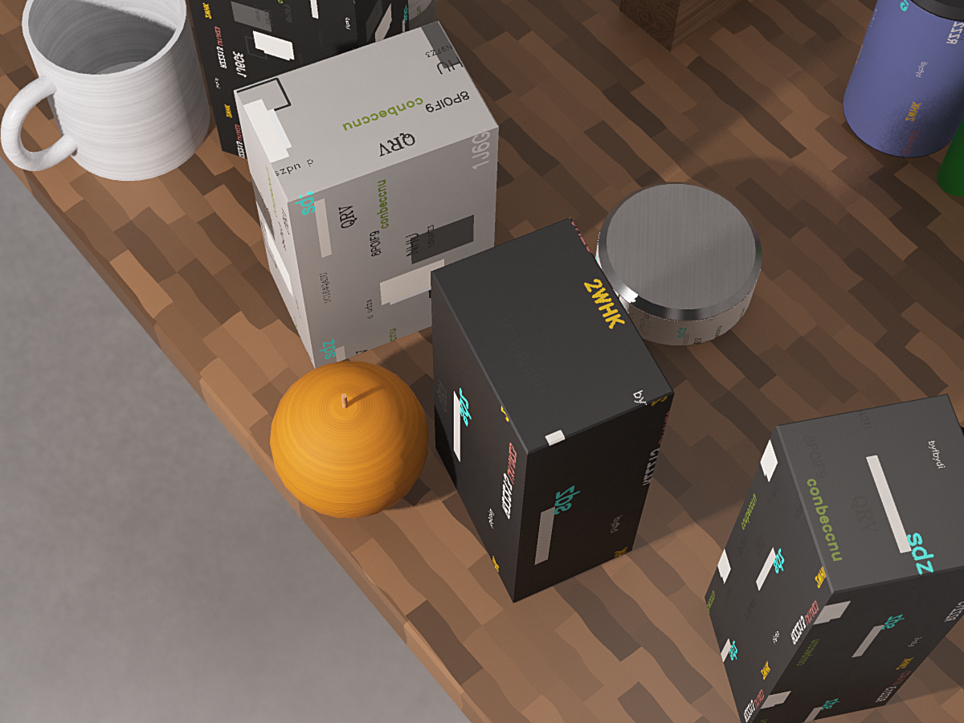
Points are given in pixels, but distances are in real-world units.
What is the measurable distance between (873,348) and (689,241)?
0.113 meters

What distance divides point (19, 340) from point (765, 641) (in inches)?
49.01

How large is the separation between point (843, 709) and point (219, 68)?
44.0cm

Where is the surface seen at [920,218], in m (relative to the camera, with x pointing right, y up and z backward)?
(0.241, 0.079, -0.842)

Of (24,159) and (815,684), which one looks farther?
(24,159)

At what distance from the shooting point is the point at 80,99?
78.5 cm

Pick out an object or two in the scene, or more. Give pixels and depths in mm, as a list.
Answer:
- can (680, 261): 785 mm

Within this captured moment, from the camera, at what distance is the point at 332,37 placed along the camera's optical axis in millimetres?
732

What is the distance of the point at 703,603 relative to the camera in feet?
2.407

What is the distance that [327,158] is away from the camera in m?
0.667

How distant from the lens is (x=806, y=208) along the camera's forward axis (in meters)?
0.844

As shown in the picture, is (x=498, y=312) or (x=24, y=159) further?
(x=24, y=159)

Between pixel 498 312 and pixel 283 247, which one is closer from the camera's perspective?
pixel 498 312

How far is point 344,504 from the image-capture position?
0.710 metres

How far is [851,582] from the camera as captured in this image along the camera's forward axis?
1.772 ft

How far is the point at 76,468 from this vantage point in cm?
162.7

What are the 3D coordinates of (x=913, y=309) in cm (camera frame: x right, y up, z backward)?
(22.9, 2.8, -81.4)

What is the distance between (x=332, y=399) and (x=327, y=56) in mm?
171
